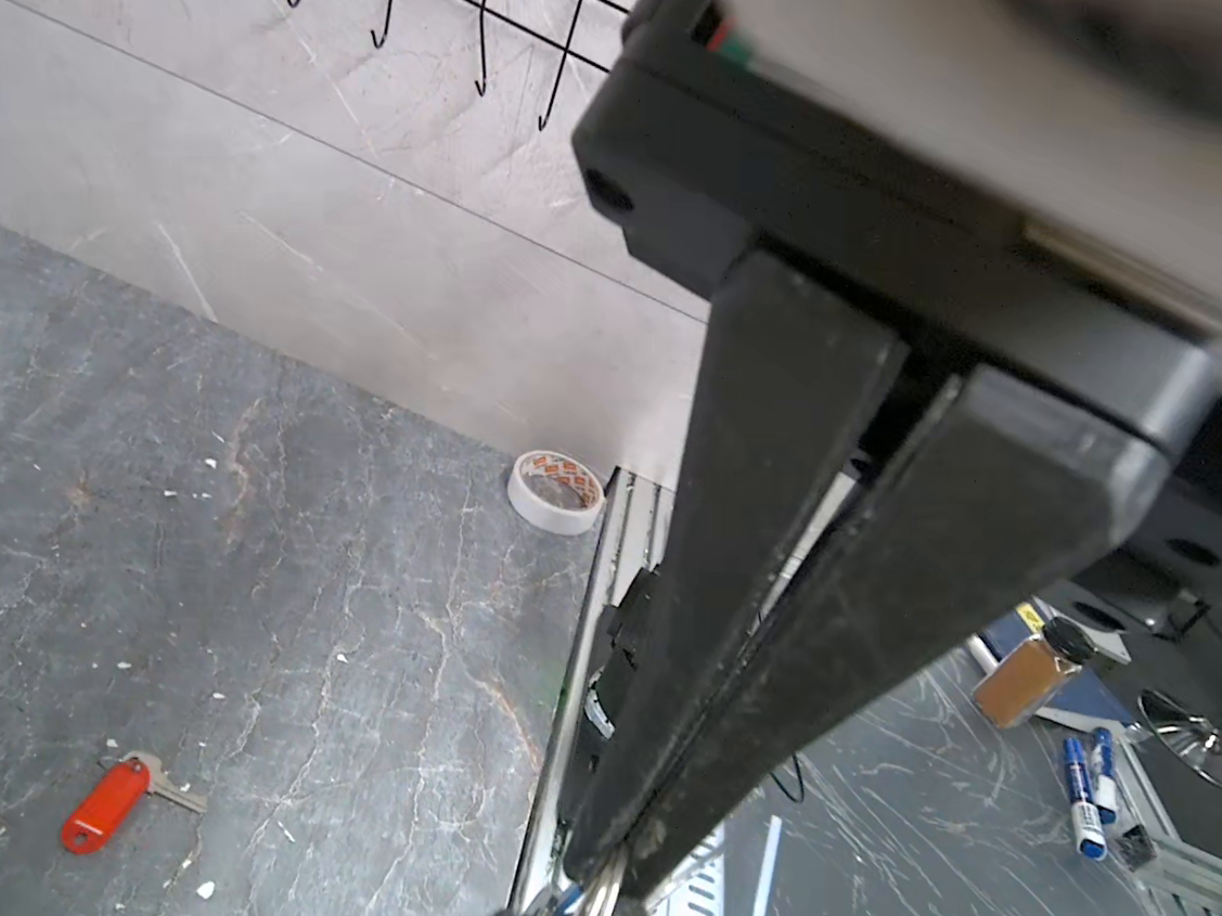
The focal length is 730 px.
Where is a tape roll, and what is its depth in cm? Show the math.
Position in the image: (556, 493)
Opposite edges: (508, 477), (601, 508)
Apparent size = √((601 - 508)² + (508 - 477)²) = 98 px
Physical size ≈ 9.5 cm
Depth = focal length · physical size / apparent size = 730 · 9.5 / 98 = 70.8 cm
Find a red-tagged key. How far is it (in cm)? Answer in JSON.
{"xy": [86, 831], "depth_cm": 36.2}
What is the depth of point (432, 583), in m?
0.575
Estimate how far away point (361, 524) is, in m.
0.594
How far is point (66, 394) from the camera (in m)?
0.582
